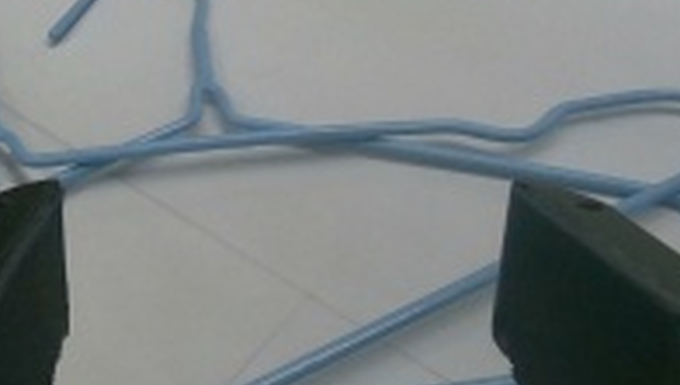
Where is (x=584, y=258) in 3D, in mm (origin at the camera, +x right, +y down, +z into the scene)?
(26, 7, 86)

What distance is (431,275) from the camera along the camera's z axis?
205mm

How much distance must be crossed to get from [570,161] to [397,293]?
0.074 meters

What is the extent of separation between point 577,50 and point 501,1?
3.6 cm

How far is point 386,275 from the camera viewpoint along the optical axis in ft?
0.668

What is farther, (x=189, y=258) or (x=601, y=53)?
(x=601, y=53)

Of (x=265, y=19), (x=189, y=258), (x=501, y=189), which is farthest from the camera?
(x=265, y=19)

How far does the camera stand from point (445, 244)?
21.2 centimetres

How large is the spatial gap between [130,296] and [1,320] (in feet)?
0.414

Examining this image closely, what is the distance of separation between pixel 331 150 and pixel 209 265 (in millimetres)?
57

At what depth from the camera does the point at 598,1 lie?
297mm

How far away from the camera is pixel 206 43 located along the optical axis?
265 mm

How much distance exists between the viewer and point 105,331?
0.605 feet

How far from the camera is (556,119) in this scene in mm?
248

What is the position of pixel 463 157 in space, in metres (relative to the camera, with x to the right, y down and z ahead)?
(0.035, -0.010, 0.233)

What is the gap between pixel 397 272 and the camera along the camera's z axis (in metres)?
0.205

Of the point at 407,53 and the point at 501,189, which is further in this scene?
the point at 407,53

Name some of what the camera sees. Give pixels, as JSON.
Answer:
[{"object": "hangers", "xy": [320, 140]}]
